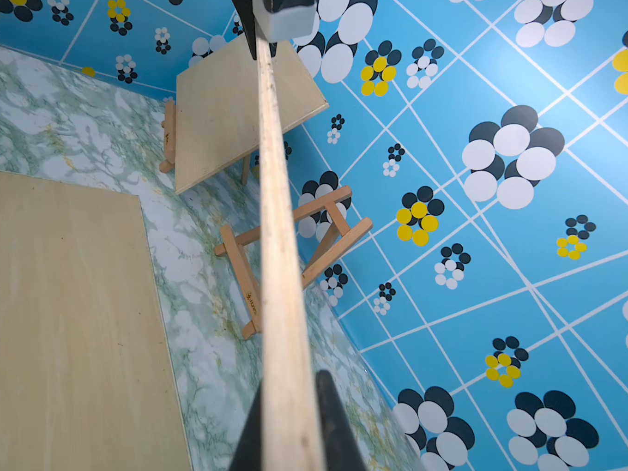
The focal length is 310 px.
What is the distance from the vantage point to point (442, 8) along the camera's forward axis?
0.648m

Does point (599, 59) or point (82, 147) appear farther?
point (599, 59)

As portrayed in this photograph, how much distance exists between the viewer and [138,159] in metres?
0.574

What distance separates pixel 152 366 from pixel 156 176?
356 millimetres

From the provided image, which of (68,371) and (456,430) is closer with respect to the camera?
(68,371)

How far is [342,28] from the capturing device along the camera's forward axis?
0.755 m

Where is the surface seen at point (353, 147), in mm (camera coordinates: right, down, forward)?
(92, -200, 749)

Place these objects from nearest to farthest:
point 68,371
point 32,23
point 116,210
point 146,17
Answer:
point 68,371, point 116,210, point 32,23, point 146,17

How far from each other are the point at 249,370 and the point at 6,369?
304 millimetres

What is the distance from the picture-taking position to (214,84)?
0.674 meters

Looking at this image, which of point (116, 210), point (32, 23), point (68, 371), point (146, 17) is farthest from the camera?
point (146, 17)

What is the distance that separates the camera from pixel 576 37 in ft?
1.818

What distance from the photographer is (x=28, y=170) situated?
0.398m

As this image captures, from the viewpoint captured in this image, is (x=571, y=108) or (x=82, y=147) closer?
(x=82, y=147)

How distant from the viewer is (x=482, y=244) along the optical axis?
0.628 m

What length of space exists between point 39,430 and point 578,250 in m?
0.762

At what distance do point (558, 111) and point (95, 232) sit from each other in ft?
2.556

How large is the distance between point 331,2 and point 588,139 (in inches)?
24.35

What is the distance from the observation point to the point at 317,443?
58mm

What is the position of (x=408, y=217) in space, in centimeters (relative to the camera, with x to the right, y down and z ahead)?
(20.1, -4.0, 69.3)

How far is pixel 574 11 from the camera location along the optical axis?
21.83 inches

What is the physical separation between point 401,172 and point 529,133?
22.7 centimetres

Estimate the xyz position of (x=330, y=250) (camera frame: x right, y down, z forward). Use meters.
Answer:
(0.026, 0.022, 0.517)
